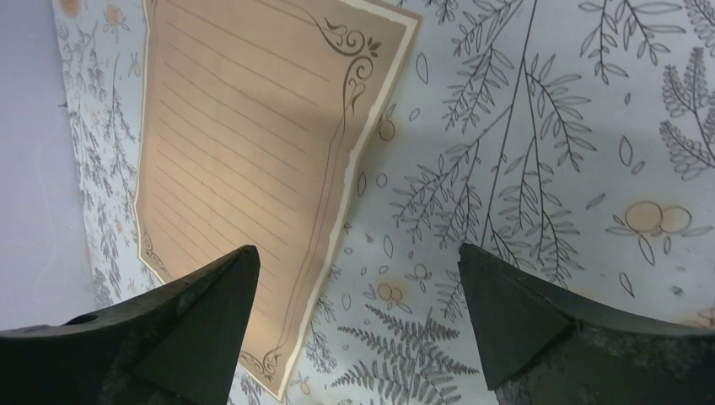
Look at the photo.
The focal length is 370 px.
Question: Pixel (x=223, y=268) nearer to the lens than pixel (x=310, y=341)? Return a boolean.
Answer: True

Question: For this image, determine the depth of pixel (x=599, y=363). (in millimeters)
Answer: 62

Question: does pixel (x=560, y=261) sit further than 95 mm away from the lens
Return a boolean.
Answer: True

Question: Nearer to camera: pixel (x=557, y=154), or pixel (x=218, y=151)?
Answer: pixel (x=557, y=154)

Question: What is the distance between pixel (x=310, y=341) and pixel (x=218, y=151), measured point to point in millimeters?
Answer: 128

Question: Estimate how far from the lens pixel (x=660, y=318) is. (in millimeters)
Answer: 120

